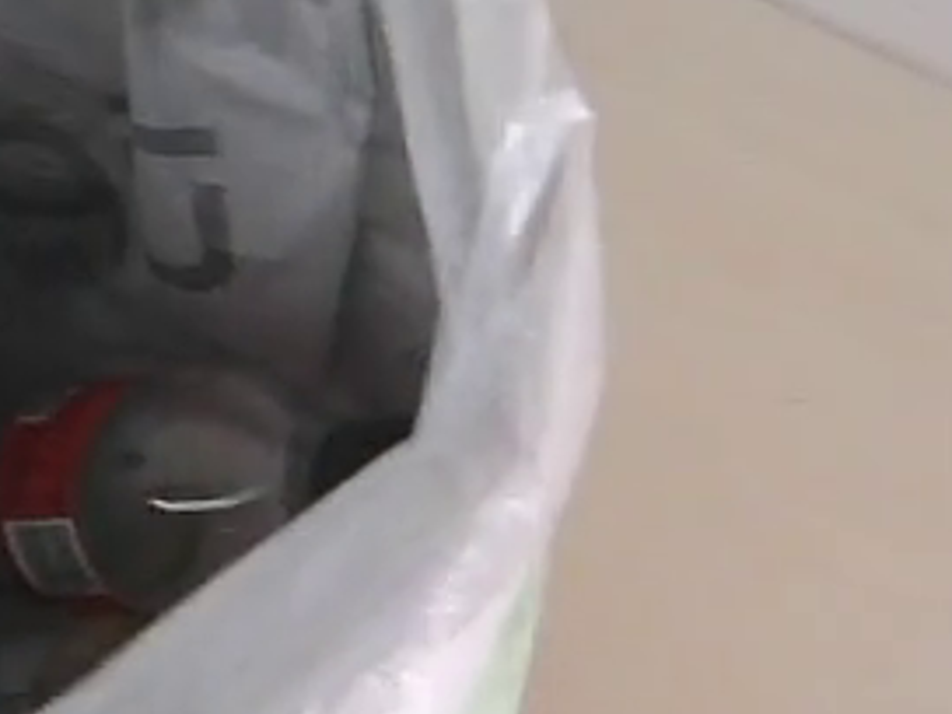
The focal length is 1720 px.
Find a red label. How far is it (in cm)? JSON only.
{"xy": [43, 456], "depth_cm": 37.9}
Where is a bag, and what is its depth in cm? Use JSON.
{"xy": [197, 78], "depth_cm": 38.0}
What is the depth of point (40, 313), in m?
0.460
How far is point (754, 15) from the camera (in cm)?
63.0
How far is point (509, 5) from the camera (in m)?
0.316
